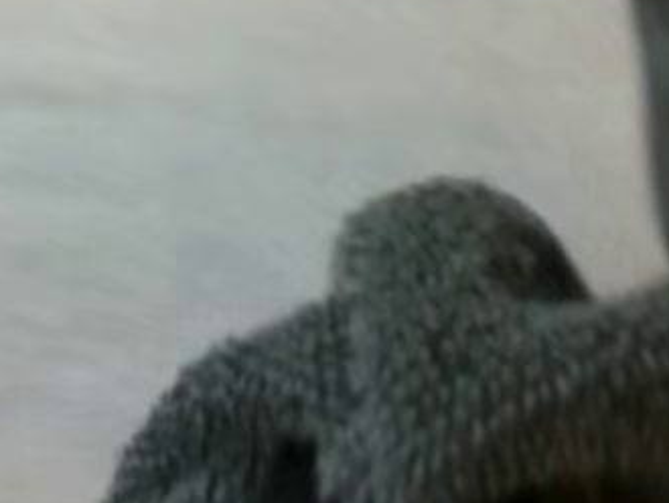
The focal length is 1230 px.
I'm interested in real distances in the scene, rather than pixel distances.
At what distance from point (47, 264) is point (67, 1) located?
11.7cm

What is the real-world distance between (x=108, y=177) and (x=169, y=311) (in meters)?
0.062

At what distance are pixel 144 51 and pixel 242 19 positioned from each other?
0.040 m

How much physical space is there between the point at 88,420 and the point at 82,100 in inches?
5.11

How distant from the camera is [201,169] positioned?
17.87 inches

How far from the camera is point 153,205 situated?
1.479 ft

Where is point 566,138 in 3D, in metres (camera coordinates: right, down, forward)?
(0.081, -0.040, 0.434)

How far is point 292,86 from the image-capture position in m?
0.462

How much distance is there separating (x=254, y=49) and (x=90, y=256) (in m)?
0.101

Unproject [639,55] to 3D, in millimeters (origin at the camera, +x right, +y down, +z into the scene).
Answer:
(108, -70, 439)

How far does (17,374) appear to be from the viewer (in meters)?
0.432

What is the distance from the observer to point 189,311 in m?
0.430

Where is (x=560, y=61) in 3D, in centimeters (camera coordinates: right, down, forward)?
(8.2, -6.9, 44.7)

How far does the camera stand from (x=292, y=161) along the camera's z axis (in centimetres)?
44.8

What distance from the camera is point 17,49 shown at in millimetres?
492

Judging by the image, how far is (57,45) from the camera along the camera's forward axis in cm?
48.9

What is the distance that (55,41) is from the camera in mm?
490

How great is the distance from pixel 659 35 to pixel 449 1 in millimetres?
80
